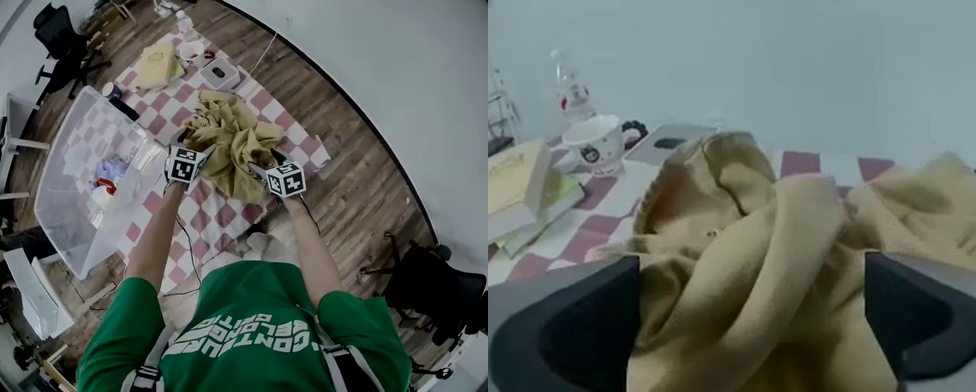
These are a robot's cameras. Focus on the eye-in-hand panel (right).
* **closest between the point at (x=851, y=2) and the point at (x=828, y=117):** point at (x=851, y=2)
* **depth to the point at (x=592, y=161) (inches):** 15.7
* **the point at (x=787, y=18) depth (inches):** 16.0
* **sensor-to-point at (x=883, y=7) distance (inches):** 13.4
